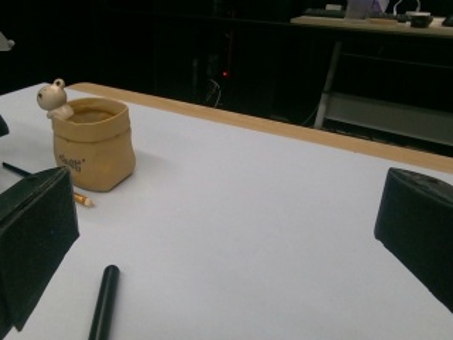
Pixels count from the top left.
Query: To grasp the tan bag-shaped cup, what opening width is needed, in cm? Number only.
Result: 7.7
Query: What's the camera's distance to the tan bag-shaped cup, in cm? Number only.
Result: 28.2
